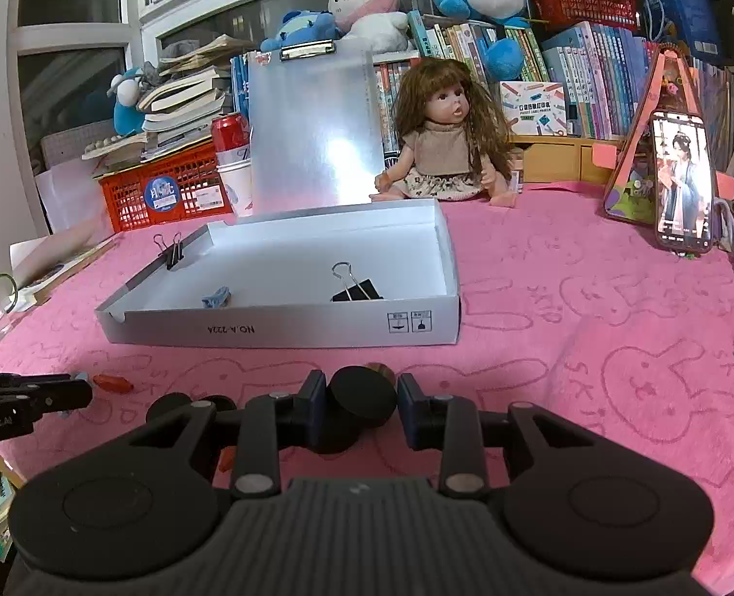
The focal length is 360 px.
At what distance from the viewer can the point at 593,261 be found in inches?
12.01

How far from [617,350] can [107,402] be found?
0.35 m

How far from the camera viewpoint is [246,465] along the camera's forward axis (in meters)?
0.06

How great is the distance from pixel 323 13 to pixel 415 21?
172 mm

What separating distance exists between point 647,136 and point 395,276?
14.86 inches

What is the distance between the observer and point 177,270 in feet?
1.26

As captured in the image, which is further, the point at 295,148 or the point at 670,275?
the point at 295,148

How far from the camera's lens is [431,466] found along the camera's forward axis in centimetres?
15.3

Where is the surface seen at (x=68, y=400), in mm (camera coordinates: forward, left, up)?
(161, 186, -66)

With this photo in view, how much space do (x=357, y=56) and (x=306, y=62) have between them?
0.09 m

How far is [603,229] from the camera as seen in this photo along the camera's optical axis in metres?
0.38

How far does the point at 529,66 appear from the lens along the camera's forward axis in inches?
20.29

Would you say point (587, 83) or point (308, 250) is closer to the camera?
point (308, 250)

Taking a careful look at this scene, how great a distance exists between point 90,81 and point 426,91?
0.85m

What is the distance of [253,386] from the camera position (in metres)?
0.21

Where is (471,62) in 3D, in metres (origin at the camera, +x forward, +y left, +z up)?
(0.540, -0.195, 0.430)

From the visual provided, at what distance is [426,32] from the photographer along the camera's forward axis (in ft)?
1.69

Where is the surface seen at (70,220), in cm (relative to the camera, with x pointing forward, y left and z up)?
(59.0, 66.2, 17.1)

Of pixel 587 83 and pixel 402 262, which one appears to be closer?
pixel 402 262

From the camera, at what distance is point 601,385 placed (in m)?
0.17

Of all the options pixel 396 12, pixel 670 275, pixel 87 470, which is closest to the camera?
pixel 87 470

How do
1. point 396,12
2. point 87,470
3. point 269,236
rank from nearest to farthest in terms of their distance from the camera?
1. point 87,470
2. point 269,236
3. point 396,12

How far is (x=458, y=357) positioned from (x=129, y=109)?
0.83m
